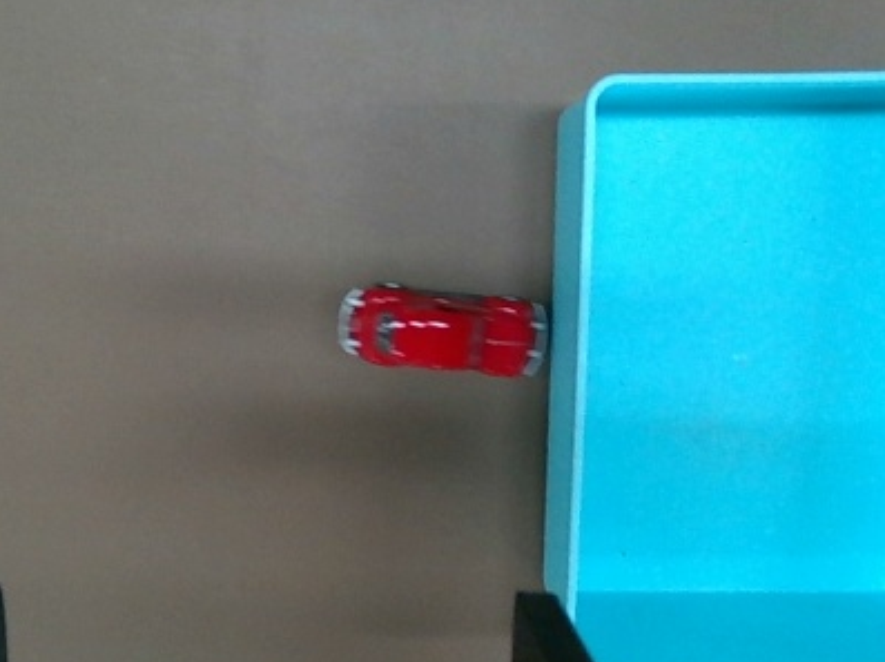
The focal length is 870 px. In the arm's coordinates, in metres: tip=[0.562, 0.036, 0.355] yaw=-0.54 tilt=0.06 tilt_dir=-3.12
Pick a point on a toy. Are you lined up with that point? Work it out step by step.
Toy: at (391, 324)
Spot straight below the gripper: (332, 310)
Offset right in the picture ≈ 0.033 m
Offset up in the picture ≈ -0.001 m
Picture right, in the arm's axes = (cos(yaw), sin(yaw)) = (cos(-0.54), sin(-0.54)) = (0.858, -0.514)
Picture up, in the arm's axes = (-sin(yaw), cos(yaw)) = (0.514, 0.858)
Move = offset right × picture right + offset up × picture up = 0.033 × (0.858, -0.514) + (-0.001) × (0.514, 0.858) = (0.028, -0.018) m
Target = tip + move = (0.562, 0.036) + (0.028, -0.018) = (0.590, 0.018) m
Distance to move = √(0.028² + (-0.018)²) = 0.033 m
Lined up (within 0.02 m)? 0.033 ≥ 0.02, so no
